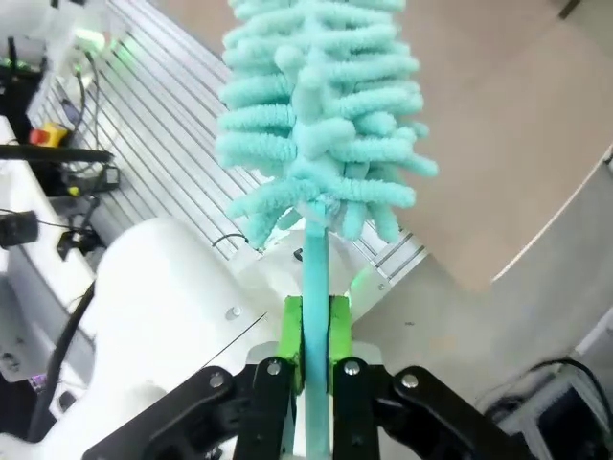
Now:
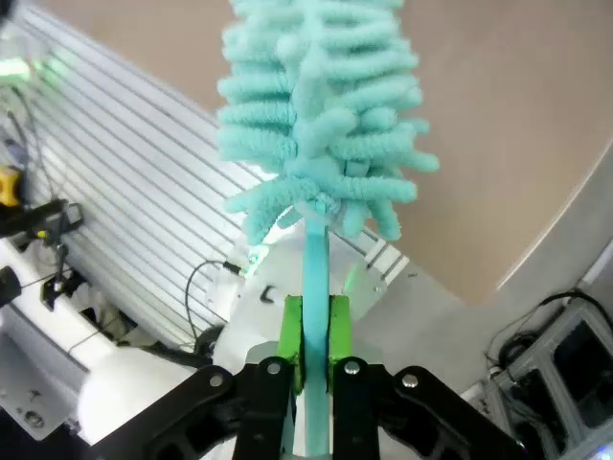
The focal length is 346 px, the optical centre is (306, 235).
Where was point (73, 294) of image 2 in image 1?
[88, 253]
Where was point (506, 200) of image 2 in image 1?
[504, 196]
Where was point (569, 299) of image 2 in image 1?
[560, 366]
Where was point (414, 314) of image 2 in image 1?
[405, 363]
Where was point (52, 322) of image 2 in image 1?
[59, 273]
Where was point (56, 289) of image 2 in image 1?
[75, 239]
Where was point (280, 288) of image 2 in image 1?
[298, 250]
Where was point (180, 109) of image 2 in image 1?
hidden
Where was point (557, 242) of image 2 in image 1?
[554, 309]
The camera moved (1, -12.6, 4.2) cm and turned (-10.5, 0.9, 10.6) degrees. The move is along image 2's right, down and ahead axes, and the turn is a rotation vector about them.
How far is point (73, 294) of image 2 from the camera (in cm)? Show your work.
In image 1: (88, 253)
Lens distortion: too large to triangulate
Estimated depth ≈ 63.5 cm
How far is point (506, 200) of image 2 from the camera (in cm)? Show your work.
In image 1: (504, 196)
Lens distortion: too large to triangulate
Estimated depth ≈ 33.0 cm
